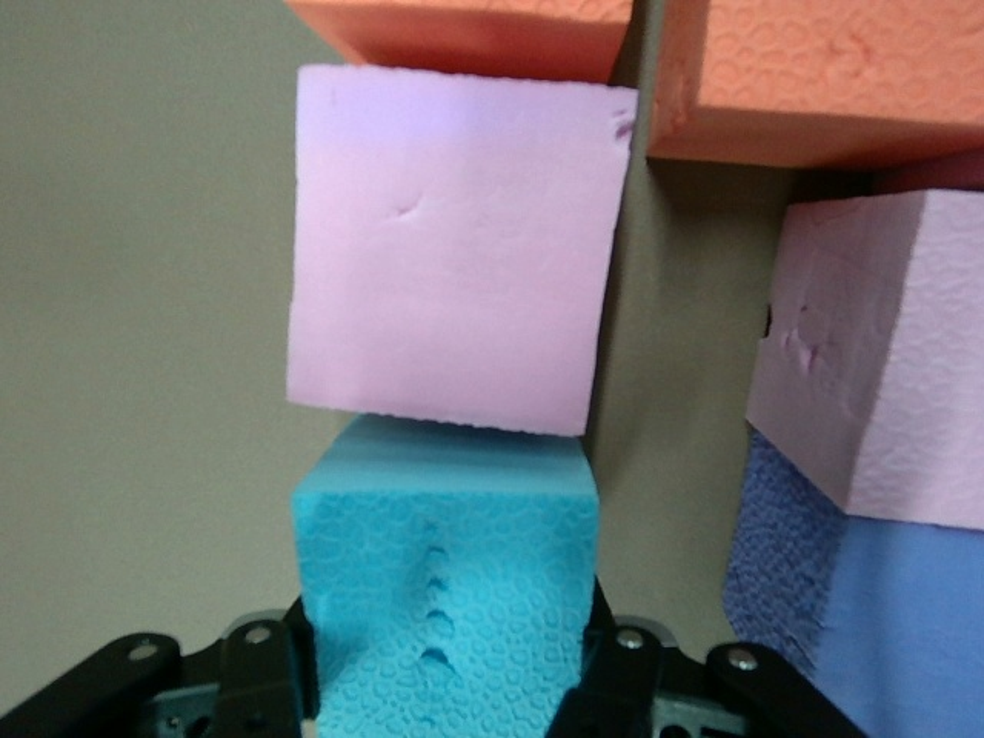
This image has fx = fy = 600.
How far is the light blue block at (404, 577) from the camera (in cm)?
11.8
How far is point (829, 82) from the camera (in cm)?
9.6
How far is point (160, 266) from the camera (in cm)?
17.3
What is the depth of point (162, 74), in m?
0.160
